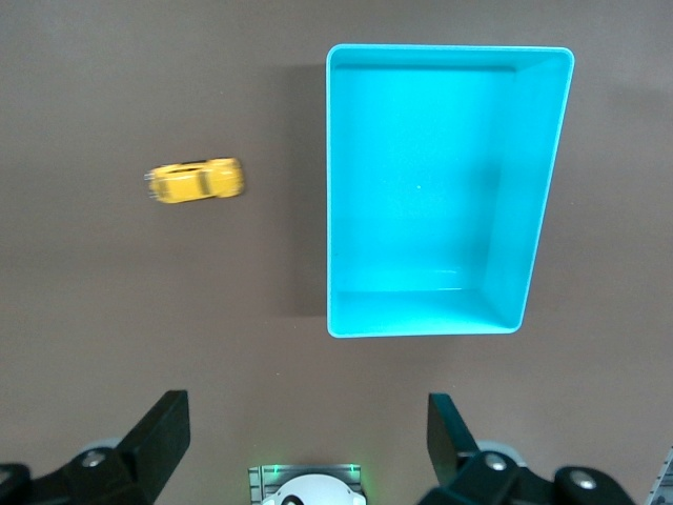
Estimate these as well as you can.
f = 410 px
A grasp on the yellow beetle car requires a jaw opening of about 4.6 centimetres.
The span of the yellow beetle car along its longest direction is 12.3 centimetres.
